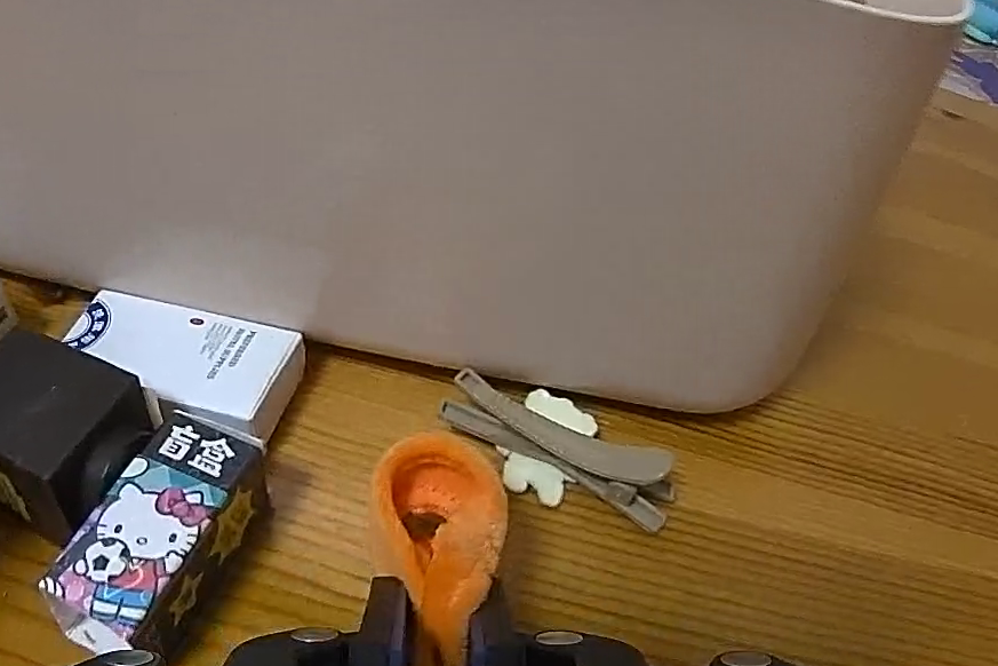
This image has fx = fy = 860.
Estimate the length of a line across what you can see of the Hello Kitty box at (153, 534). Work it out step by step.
Physical size ≈ 2.7 cm
Edges: (100, 500), (212, 573)
Apparent size = √((212 − 100)² + (573 − 500)²) = 134 px
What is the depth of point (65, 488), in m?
0.161
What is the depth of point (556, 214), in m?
0.164
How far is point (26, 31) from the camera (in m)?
0.154
